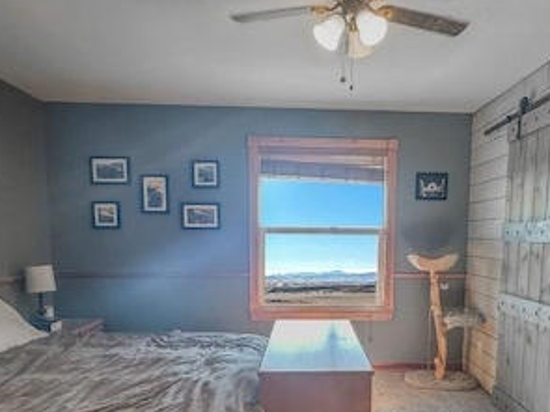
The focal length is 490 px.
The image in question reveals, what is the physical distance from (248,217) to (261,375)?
2.70 metres

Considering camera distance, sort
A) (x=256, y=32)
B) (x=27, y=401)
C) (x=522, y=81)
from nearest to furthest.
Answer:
(x=27, y=401) < (x=256, y=32) < (x=522, y=81)

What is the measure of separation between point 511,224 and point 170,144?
307cm

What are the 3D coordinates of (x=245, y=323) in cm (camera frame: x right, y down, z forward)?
(-27, 116, 466)

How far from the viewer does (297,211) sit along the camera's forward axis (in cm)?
473

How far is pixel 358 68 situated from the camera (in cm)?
359

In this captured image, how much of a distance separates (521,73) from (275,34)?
1803 mm

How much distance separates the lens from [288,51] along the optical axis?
331cm

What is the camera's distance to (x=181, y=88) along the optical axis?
427 centimetres

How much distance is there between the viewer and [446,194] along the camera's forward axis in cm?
459

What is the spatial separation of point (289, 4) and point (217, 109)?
2.14 m

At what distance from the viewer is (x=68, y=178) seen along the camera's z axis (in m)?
4.83

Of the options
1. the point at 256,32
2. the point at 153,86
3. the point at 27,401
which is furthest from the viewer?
the point at 153,86

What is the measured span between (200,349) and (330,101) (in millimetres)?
2485

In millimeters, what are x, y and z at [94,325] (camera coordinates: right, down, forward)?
(-1501, 1037, 4178)

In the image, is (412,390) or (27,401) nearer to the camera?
(27,401)

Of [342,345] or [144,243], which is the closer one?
[342,345]

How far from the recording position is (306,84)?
4.02 meters

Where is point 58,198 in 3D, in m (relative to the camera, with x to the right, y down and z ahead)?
(-1.96, -0.01, 4.82)

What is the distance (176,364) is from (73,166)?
272 cm

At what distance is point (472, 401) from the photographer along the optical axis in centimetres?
355

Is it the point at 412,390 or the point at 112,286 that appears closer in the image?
the point at 412,390

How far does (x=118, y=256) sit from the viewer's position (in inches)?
187
